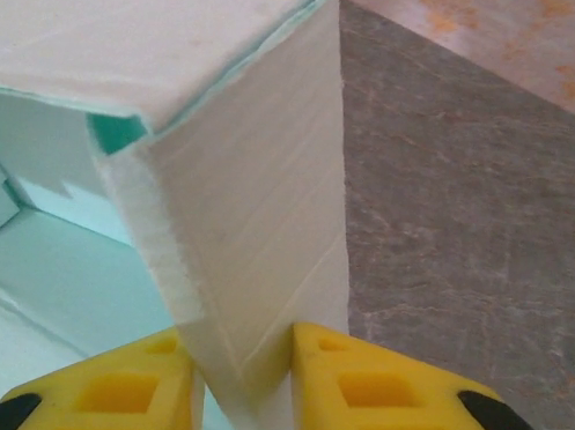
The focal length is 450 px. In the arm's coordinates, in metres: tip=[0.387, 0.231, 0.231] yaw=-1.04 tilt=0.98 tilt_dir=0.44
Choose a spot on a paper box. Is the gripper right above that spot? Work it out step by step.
Paper box: pixel (139, 127)
Where the gripper would land: (247, 343)
Gap right in the picture ≈ -0.020 m
Gap up in the picture ≈ 0.014 m
Picture right, in the arm's axes = (cos(yaw), sin(yaw)) = (cos(-1.04), sin(-1.04)) = (0.506, -0.862)
Picture up, in the arm's axes = (-sin(yaw), cos(yaw)) = (0.862, 0.506)
Move = gap right · picture right + gap up · picture up = -0.020 · (0.506, -0.862) + 0.014 · (0.862, 0.506) = (0.002, 0.024) m
Target = tip + move = (0.387, 0.231) + (0.002, 0.024) = (0.389, 0.255) m
Length of the move = √(0.002² + 0.024²) = 0.024 m
Lined up (within 0.02 m)? 0.024 ≥ 0.02, so no
